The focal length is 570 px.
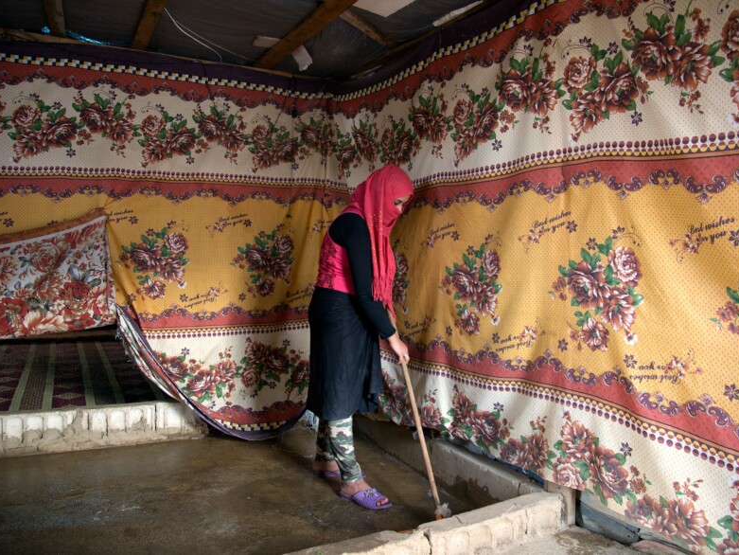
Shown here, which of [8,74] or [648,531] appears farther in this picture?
[8,74]

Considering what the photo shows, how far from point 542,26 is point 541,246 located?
852mm

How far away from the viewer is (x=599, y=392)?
2005 mm

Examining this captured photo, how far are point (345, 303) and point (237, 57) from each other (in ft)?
5.63

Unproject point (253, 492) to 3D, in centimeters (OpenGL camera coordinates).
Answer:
(-58, -108, -287)

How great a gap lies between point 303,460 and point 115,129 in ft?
7.02

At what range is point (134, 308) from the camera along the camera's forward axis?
3.20 metres

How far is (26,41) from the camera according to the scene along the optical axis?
2.96 metres

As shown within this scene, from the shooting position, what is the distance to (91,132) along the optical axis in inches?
122

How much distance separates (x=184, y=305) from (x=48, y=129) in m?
1.16

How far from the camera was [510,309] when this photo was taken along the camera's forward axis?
2.35 meters

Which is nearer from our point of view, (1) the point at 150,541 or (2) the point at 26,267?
(1) the point at 150,541

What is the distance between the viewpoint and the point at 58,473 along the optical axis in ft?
10.0

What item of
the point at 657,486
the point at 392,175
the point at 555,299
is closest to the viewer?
the point at 657,486

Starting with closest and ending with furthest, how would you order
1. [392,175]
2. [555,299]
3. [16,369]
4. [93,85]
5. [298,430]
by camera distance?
[555,299], [392,175], [93,85], [298,430], [16,369]

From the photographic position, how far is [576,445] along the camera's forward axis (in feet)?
6.85

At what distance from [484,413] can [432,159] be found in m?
1.23

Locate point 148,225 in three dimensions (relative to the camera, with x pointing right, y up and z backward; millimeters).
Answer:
(-1249, 291, -3240)

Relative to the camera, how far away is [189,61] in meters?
3.28

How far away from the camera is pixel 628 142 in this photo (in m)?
1.89

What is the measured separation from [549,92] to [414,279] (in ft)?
3.74

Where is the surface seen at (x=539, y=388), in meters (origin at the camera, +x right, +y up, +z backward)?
(0.67, -0.44, -2.23)

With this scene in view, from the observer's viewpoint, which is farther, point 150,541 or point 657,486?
point 150,541
